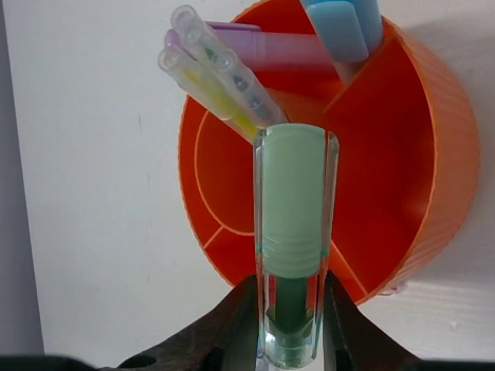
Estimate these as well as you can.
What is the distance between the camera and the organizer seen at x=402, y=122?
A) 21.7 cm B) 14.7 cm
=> A) 21.7 cm
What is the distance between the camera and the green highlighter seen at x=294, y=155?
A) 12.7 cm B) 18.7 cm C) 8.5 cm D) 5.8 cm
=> A) 12.7 cm
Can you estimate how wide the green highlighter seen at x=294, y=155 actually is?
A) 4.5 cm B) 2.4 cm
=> B) 2.4 cm
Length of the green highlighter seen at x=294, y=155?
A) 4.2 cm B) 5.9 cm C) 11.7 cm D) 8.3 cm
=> D) 8.3 cm
